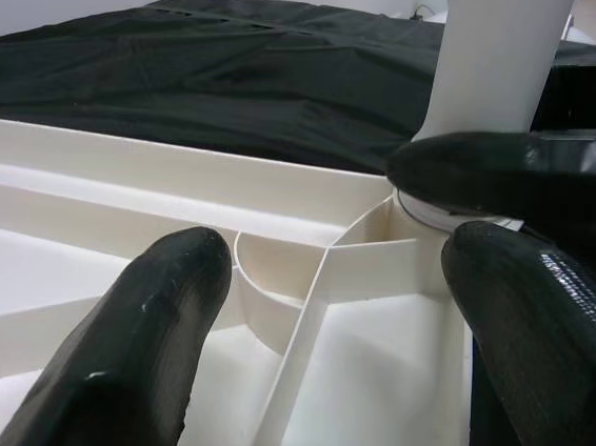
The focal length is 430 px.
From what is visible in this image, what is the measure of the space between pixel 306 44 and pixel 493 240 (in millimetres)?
372

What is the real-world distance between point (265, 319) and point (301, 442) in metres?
0.05

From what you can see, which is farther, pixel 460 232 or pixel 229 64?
pixel 229 64

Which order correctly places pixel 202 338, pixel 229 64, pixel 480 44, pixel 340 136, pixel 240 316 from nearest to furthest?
pixel 202 338
pixel 480 44
pixel 240 316
pixel 340 136
pixel 229 64

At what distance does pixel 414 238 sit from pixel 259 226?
0.243ft

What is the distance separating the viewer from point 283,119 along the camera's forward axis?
1.004ft

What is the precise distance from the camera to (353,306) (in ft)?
0.57

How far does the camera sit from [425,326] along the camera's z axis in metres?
0.16

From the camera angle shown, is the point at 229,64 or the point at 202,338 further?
the point at 229,64

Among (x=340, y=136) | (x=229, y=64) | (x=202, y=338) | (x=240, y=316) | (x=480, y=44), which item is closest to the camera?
(x=202, y=338)

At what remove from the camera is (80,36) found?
1.496 feet

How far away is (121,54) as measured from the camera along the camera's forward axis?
0.41m

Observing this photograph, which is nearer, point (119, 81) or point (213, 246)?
point (213, 246)

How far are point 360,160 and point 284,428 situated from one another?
16.9cm

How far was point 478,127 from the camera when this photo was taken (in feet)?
0.45

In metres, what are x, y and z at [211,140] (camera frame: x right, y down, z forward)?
(-0.056, -0.054, 0.279)

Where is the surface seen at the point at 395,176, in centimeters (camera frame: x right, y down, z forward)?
(3.6, -1.7, 15.8)

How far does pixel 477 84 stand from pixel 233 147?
0.562 ft

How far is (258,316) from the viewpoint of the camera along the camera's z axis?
16.8cm

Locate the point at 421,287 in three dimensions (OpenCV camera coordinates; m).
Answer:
(0.051, 0.027, 0.177)

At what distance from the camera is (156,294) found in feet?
0.22

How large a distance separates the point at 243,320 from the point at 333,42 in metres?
0.32

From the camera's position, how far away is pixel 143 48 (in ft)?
1.38
